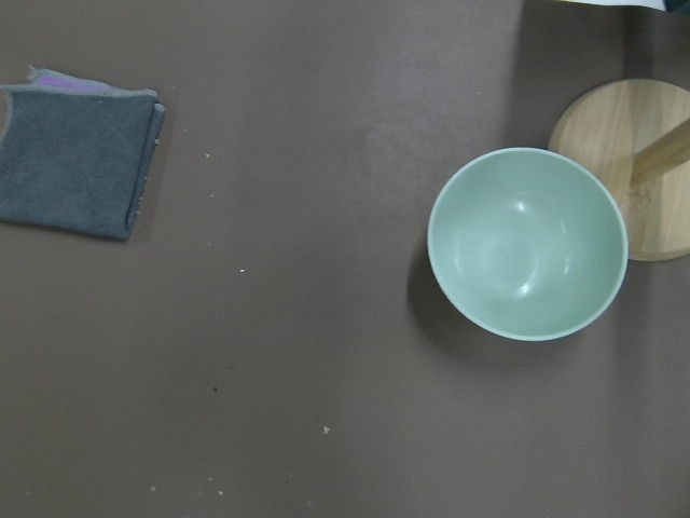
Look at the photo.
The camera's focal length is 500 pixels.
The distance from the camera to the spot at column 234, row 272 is 396 millimeters.
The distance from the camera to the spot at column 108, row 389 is 381 millimeters.
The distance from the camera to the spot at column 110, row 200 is 399 millimeters.
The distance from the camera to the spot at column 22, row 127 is 417 millimeters.
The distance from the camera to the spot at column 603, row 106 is 405 millimeters.
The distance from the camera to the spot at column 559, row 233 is 377 millimeters.
